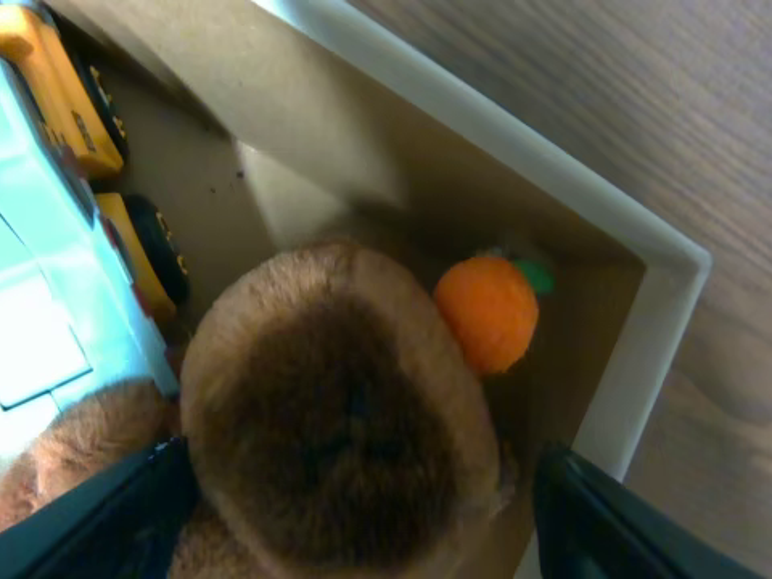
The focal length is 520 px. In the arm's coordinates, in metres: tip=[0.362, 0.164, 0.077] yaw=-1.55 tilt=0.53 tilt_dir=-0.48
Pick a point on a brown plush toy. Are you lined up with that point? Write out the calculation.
Brown plush toy: at (336, 427)
Spot straight below the gripper: (354, 478)
Error right in the image ≈ -0.006 m
Error up in the image ≈ 0.012 m
Image right, in the arm's axes = (cos(yaw), sin(yaw)) = (cos(-1.55), sin(-1.55)) = (0.021, -1.000)
Image up, in the arm's axes = (-sin(yaw), cos(yaw)) = (1.000, 0.021)
Move = error right · image right + error up · image up = -0.006 · (0.021, -1.000) + 0.012 · (1.000, 0.021) = (0.012, 0.006) m
Target = tip + move = (0.362, 0.164) + (0.012, 0.006) = (0.374, 0.170) m
Length of the move = √(0.012² + 0.006²) = 0.013 m
Lined up (within 0.02 m)? 0.013 < 0.02, so yes
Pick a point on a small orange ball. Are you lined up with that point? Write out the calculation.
Small orange ball: at (486, 303)
Spot straight below the gripper: (354, 478)
Error right in the image ≈ 0.027 m
Error up in the image ≈ 0.032 m
Image right, in the arm's axes = (cos(yaw), sin(yaw)) = (cos(-1.55), sin(-1.55)) = (0.021, -1.000)
Image up, in the arm's axes = (-sin(yaw), cos(yaw)) = (1.000, 0.021)
Move = error right · image right + error up · image up = 0.027 · (0.021, -1.000) + 0.032 · (1.000, 0.021) = (0.033, -0.026) m
Target = tip + move = (0.362, 0.164) + (0.033, -0.026) = (0.395, 0.138) m
Length of the move = √(0.033² + (-0.026)²) = 0.042 m
Lined up (within 0.02 m)? 0.042 ≥ 0.02, so no
